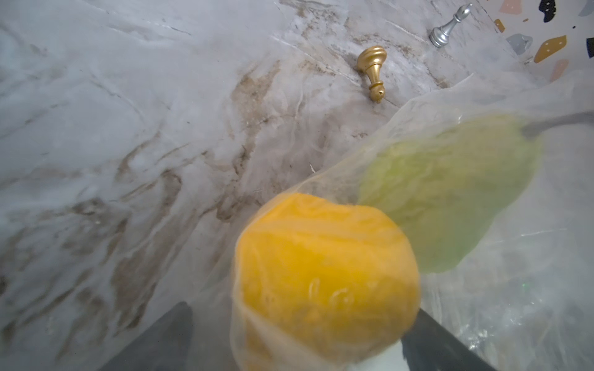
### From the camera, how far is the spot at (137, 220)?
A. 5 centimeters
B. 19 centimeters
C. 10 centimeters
C. 10 centimeters

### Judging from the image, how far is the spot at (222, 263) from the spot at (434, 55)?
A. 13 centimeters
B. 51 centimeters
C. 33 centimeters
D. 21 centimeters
C. 33 centimeters

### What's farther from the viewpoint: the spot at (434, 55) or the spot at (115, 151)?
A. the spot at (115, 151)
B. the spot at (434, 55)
B. the spot at (434, 55)

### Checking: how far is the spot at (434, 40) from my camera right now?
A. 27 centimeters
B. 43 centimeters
A. 27 centimeters

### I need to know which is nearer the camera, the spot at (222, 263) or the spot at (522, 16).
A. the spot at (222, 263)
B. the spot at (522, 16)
A. the spot at (222, 263)

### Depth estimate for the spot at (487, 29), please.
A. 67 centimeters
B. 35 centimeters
B. 35 centimeters

